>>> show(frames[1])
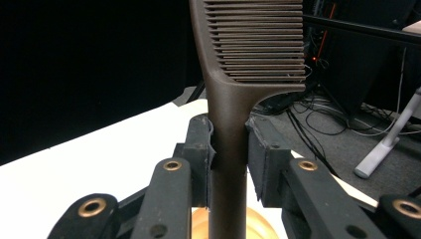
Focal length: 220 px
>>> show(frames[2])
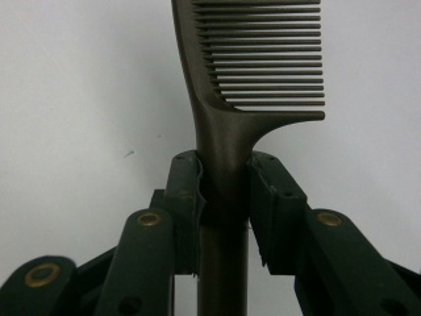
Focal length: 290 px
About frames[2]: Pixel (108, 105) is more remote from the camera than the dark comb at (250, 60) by 6 centimetres.
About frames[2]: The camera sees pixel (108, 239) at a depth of 14 centimetres.
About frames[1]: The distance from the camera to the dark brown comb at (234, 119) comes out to 10 centimetres.
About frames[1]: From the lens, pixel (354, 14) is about 137 centimetres away.
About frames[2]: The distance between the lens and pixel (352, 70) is 18 centimetres.
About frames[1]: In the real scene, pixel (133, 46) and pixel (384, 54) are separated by 125 centimetres, point to point.
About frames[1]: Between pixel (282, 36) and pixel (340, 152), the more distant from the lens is pixel (340, 152).
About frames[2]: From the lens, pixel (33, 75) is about 15 centimetres away.
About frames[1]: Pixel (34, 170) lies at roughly 33 centimetres from the camera.
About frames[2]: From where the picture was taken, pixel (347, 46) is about 18 centimetres away.
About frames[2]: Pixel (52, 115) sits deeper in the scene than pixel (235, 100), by 5 centimetres.
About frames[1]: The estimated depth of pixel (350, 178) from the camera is 117 centimetres.
